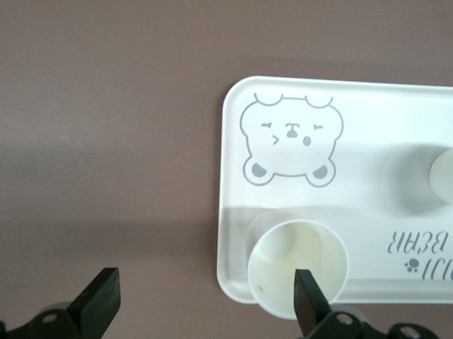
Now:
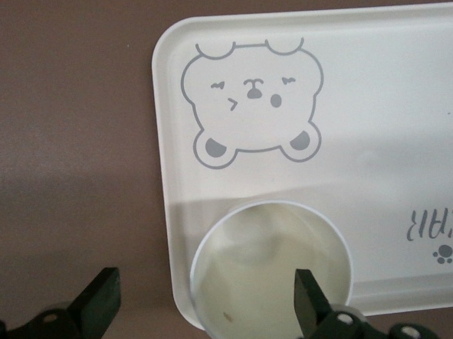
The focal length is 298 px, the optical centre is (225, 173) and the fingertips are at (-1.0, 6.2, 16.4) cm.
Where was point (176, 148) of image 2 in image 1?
[231, 167]
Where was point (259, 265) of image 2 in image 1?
[280, 259]
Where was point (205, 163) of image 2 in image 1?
[249, 180]
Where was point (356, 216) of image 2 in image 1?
[354, 231]
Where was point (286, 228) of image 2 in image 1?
[303, 234]
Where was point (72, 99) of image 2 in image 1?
[156, 121]
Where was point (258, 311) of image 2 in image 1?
[280, 288]
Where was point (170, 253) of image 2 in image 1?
[218, 244]
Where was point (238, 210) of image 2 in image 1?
[270, 218]
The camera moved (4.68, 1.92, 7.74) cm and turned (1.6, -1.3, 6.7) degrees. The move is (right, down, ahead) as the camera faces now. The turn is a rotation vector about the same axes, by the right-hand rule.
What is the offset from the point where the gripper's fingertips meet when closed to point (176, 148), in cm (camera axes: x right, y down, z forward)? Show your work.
In image 1: (231, 167)
Lens distortion: small
Corrected for the turn = (231, 167) rotated by (-1.6, 1.3, -6.7) degrees = (237, 174)
Parallax in x = 237 - 176 = 61 px
Pixels from centre = 237 - 225 = 12 px
Depth = (focal length × move right - pixels from centre × move ahead) / parallax = (298 × 4.68 - 12 × 7.74) / 61 = (1394.64 - 92.88) / 61 = 1301.76 / 61 = 21.3 cm
Right of the camera = (x - centre x) × depth / focal length = (176 - 225) × 21.3 / 298 = -3.5 cm
Down from the camera = (y - centre y) × depth / focal length = (148 - 173) × 21.3 / 298 = -1.8 cm
Offset = (right, down, depth) - fingertips = (-3.5, -1.8, 21.3) - (-1.0, 6.2, 16.4) = (-2.5, -8.0, 4.9) cm
Would closing now pinch that exact spot? no
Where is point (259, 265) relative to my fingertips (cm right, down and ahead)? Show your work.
In image 1: (280, 259)
Lens distortion: small
Corrected for the turn = (280, 259) rotated by (-1.6, 1.3, -6.7) degrees = (298, 261)
Parallax in x = 298 - 259 = 39 px
Pixels from centre = 298 - 225 = 73 px
Depth = (focal length × move right - pixels from centre × move ahead) / parallax = (298 × 4.68 - 73 × 7.74) / 39 = (1394.64 - 565.02) / 39 = 829.62 / 39 = 21.3 cm
Right of the camera = (x - centre x) × depth / focal length = (259 - 225) × 21.3 / 298 = 2.4 cm
Down from the camera = (y - centre y) × depth / focal length = (265 - 173) × 21.3 / 298 = 6.6 cm
Offset = (right, down, depth) - fingertips = (2.4, 6.6, 21.3) - (-1.0, 6.2, 16.4) = (3.4, 0.4, 4.9) cm
Would closing now pinch that exact spot? no
